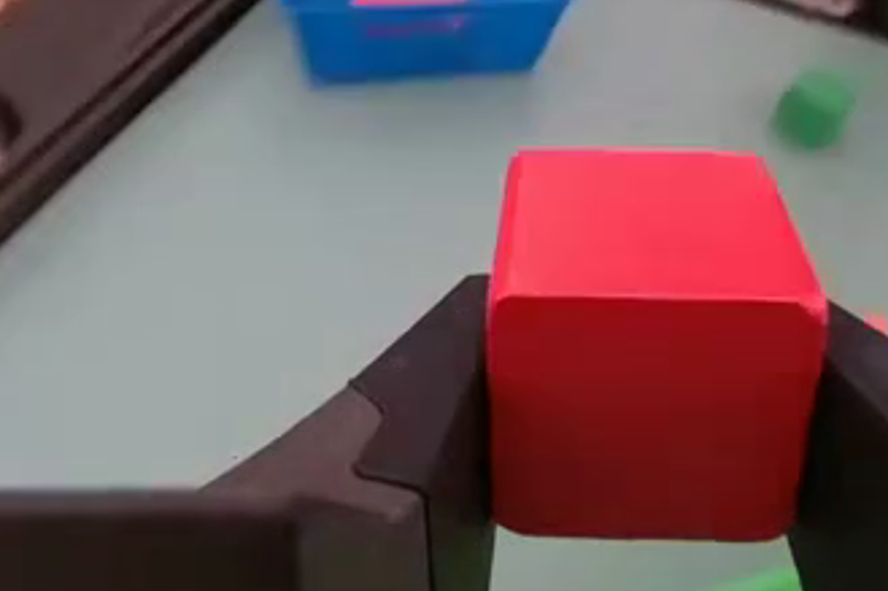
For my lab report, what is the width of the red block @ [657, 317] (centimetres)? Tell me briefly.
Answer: Just about 3.1 centimetres.
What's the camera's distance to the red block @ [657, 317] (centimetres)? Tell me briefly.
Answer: Close to 7.9 centimetres.
